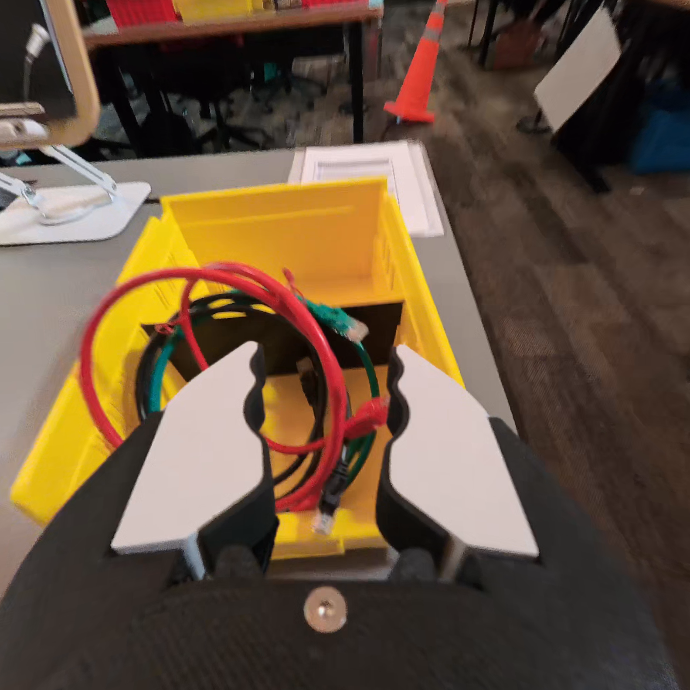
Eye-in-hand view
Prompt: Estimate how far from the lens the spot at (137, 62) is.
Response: 153.3 centimeters

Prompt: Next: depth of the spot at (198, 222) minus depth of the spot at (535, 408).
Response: -76.9 centimeters

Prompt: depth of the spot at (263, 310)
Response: 26.4 centimeters

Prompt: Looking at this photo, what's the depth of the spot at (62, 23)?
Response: 34.8 centimeters

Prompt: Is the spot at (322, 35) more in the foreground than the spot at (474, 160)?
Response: yes

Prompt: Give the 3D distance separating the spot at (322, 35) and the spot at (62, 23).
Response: 144.3 centimeters

